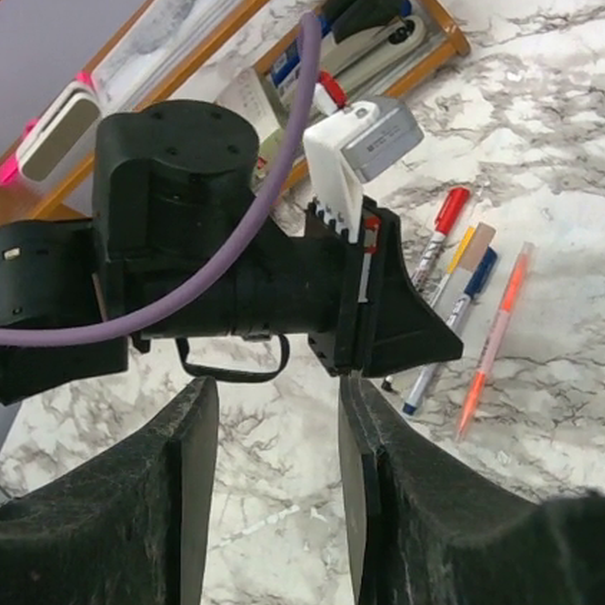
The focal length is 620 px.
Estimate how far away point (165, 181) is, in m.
0.261
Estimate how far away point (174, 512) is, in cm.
9.5
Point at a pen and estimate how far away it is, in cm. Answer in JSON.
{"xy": [525, 251], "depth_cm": 46.4}
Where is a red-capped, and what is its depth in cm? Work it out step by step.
Pixel: (458, 197)
Opposite edges: (440, 231), (463, 188)
Size in the image = sqrt((463 - 440)^2 + (231 - 188)^2) = 49 px
Physical size: about 4.0 cm
Depth = focal length * physical size / size in the image = 620 * 4.0 / 49 = 50.6 cm
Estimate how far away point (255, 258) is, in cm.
32.7
